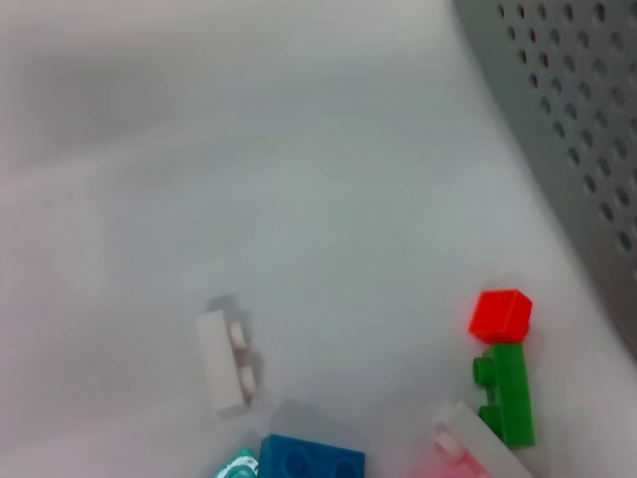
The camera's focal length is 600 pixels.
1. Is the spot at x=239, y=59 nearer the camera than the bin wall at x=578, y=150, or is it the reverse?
The bin wall at x=578, y=150.
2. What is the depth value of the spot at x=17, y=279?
21.6 cm.
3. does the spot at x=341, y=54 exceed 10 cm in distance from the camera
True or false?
True.
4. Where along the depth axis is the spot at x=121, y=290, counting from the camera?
21.4 cm.
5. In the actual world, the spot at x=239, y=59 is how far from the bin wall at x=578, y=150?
14.1 cm.
